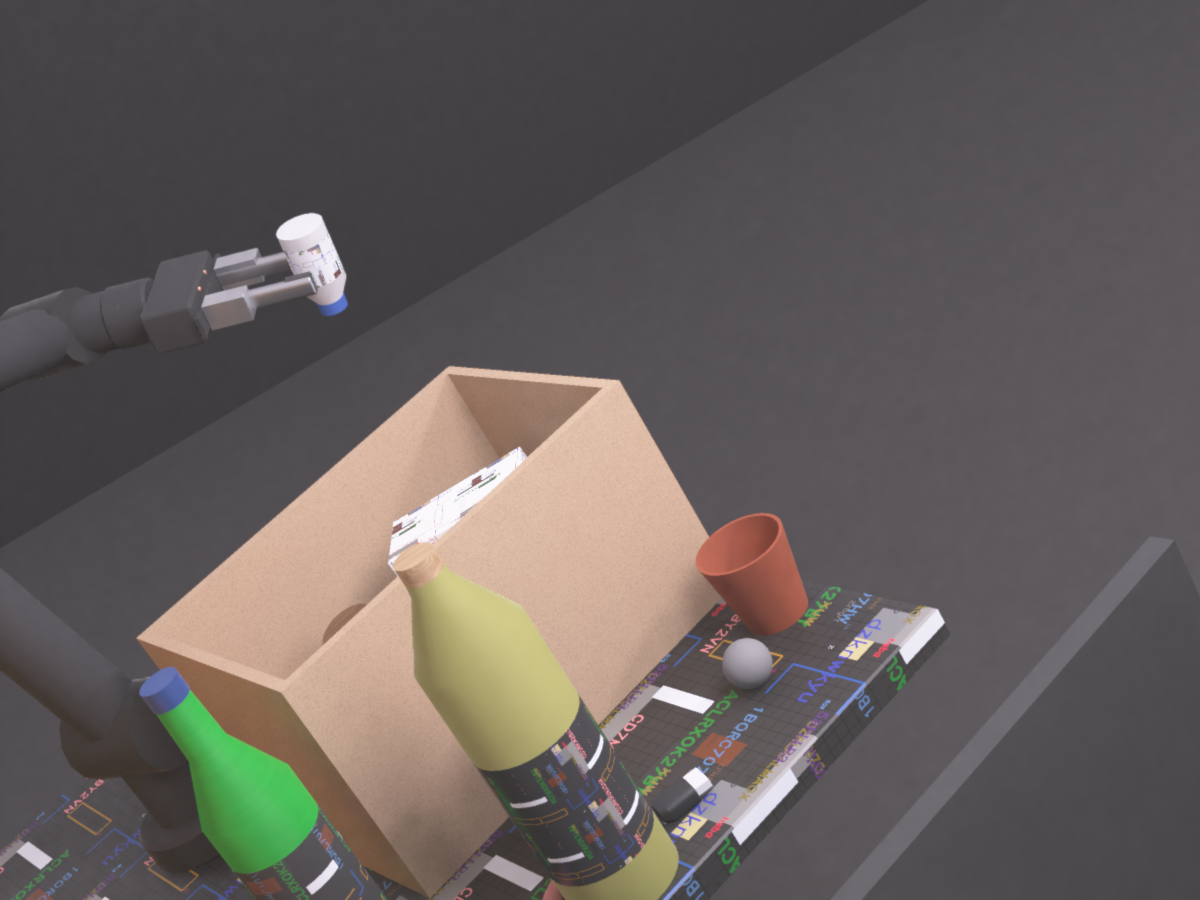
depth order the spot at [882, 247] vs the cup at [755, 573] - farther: spot at [882, 247]
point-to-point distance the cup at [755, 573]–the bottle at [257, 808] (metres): 0.4
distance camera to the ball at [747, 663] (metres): 1.6
